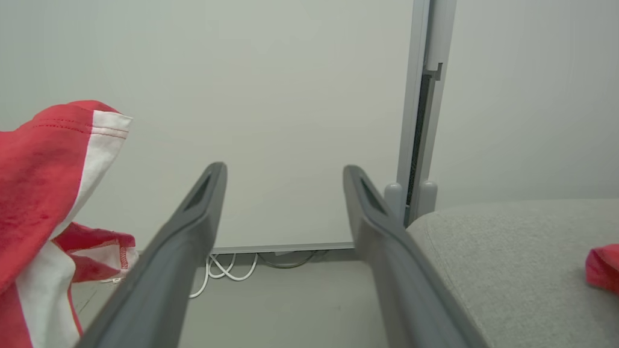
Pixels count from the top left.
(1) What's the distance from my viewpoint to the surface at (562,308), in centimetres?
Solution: 25.2 cm
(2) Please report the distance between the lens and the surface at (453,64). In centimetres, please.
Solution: 56.6 cm
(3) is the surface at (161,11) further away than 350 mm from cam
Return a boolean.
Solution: True
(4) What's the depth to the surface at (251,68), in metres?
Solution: 0.542 m
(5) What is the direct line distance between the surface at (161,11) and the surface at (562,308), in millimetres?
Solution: 661 mm
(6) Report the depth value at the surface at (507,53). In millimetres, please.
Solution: 559 mm
